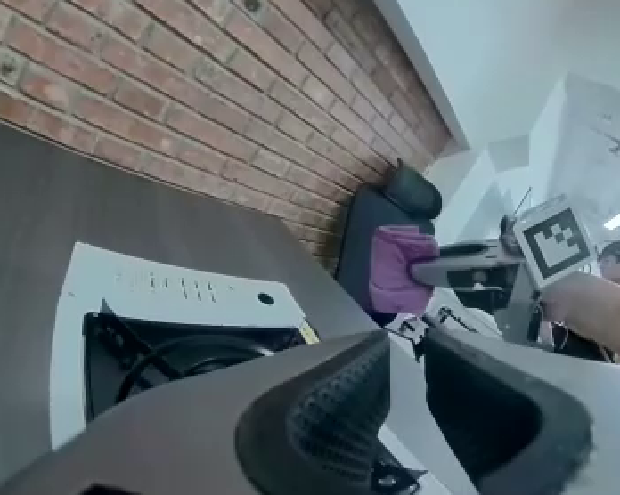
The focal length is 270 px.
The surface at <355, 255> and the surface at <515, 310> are 0.762 m apart.
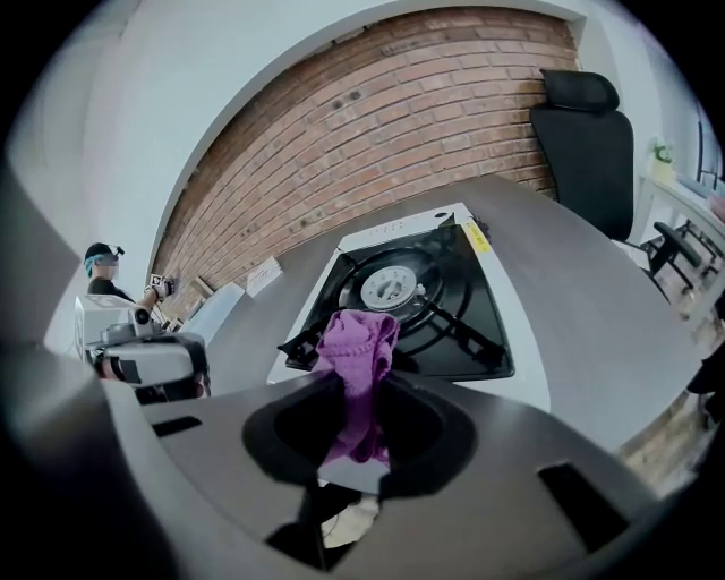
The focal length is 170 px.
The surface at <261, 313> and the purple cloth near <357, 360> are 0.525 m apart.
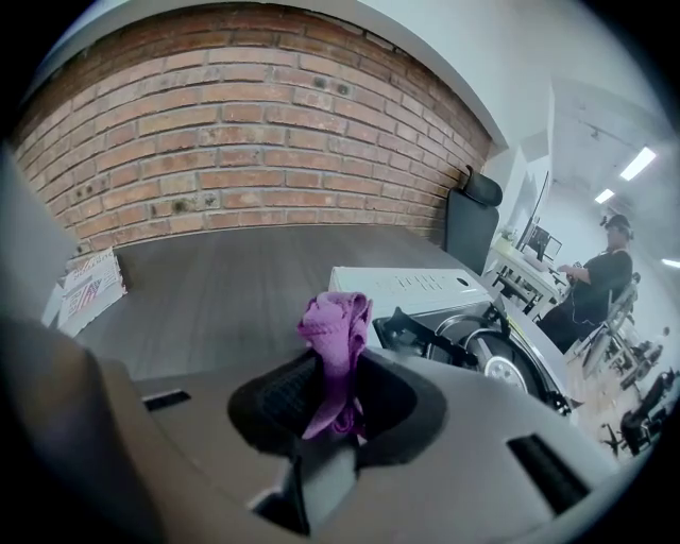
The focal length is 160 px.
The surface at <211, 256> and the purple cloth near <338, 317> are 0.369 m apart.
